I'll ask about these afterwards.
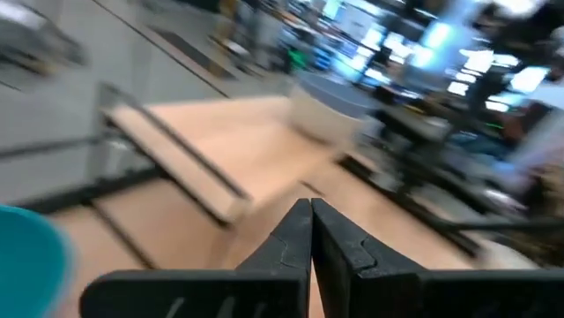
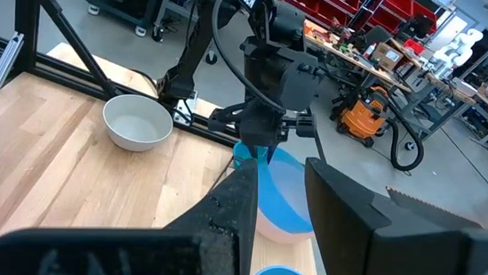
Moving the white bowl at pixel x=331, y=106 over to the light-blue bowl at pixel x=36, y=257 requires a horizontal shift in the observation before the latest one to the left.
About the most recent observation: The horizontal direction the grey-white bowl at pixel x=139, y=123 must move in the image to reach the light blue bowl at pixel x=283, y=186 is right.
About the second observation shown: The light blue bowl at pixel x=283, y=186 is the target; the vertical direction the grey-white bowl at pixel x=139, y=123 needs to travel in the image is down.
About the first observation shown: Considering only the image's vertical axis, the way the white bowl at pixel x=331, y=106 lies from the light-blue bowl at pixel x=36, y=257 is up.
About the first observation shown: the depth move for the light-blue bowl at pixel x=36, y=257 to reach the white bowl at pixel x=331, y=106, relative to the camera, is farther
